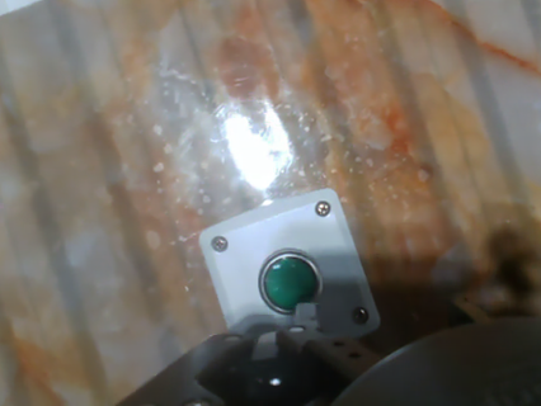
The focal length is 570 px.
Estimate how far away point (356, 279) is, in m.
0.272
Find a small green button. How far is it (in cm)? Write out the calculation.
Pixel: (291, 277)
Opposite edges: (265, 295), (314, 270)
Apparent span = √((314 − 265)² + (295 − 270)²) = 55 px
True span ≈ 2.5 cm
Distance = focal length × true span ÷ apparent span = 570 × 2.5 ÷ 55 = 25.9 cm
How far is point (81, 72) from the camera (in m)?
0.347
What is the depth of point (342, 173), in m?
0.347
